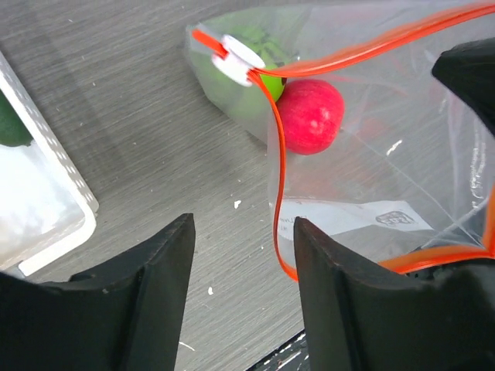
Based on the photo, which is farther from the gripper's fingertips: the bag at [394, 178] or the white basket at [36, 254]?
The bag.

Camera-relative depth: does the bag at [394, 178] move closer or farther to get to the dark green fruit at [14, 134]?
Closer.

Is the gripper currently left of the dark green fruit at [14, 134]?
No.

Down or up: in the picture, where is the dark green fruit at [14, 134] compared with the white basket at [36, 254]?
Up.

